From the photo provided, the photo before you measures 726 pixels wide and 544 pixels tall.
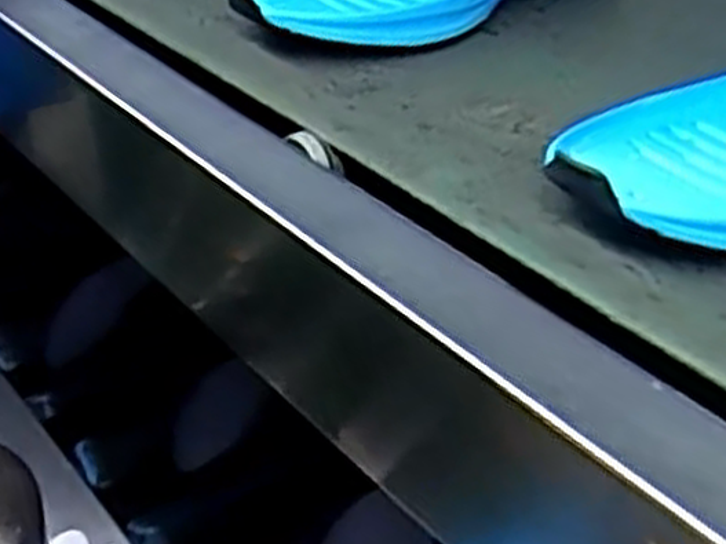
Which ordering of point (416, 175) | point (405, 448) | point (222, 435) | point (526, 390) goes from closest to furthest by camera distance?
point (526, 390), point (416, 175), point (405, 448), point (222, 435)

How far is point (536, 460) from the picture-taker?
752mm

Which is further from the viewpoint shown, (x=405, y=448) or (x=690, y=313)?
(x=405, y=448)

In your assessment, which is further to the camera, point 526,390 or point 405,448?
point 405,448

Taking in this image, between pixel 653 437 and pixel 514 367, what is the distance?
0.148 feet

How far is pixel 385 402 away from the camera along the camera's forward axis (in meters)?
0.753

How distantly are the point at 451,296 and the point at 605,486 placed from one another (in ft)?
1.261

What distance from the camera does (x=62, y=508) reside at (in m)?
0.787

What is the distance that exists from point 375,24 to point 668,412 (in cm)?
25.8

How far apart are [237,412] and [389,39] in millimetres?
434

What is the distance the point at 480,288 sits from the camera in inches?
15.64

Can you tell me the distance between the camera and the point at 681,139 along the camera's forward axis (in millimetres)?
471

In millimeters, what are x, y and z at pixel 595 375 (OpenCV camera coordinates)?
(70, 32, 364)

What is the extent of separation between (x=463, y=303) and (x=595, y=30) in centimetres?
24.1

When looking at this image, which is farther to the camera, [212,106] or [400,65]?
[400,65]

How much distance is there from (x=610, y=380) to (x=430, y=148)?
15.3 cm

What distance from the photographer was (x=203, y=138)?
463 mm

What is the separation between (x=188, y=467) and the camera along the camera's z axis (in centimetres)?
88.8

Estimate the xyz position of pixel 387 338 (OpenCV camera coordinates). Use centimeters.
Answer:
(1.3, 4.2, 71.8)

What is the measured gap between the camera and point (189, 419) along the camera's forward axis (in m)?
0.909

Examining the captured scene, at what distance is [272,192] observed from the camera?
0.437 meters

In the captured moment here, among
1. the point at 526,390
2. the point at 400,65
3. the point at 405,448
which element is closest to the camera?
the point at 526,390

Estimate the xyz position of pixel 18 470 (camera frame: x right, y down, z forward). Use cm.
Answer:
(-21.4, 12.5, 65.6)
